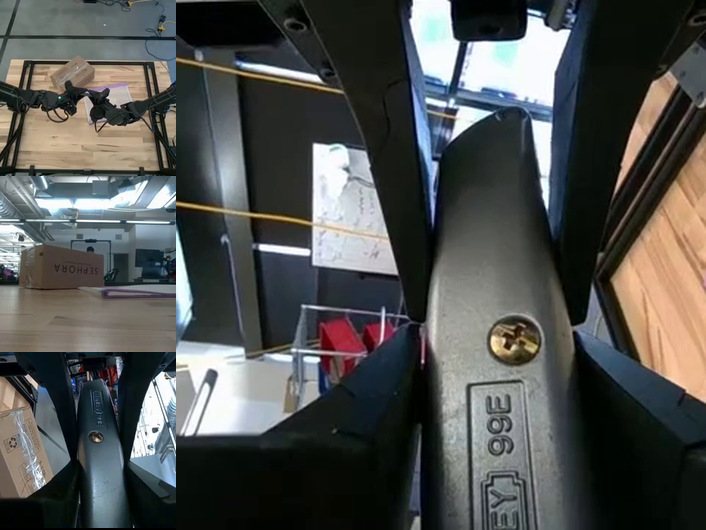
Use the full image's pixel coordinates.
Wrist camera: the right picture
Operator: How far away is the grey utility knife at x=483, y=295 from the hand's fingertips, in centimetres? Number only.
Robot: 2.3
